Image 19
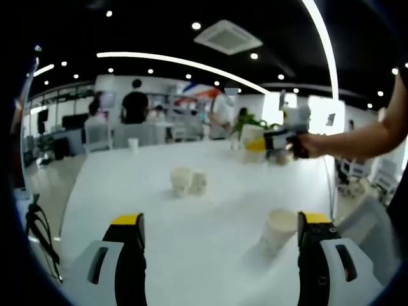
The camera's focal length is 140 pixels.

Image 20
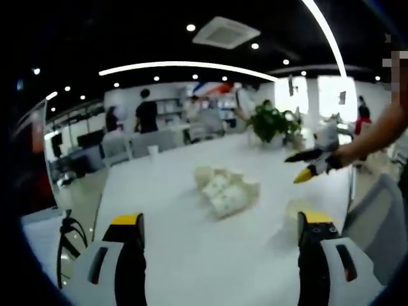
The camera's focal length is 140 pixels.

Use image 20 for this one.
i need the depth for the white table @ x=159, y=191 around 50.0cm
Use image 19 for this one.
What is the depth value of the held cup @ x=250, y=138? around 32.3cm
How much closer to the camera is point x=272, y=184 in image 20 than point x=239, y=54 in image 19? 244.9cm
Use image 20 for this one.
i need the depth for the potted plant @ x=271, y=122 around 76.3cm
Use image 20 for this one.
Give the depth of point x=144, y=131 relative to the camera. around 221.3cm
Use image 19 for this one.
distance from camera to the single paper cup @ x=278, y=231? around 19.6cm
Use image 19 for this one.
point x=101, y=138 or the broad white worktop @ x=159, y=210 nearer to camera the broad white worktop @ x=159, y=210
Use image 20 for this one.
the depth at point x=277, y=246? around 23.3cm
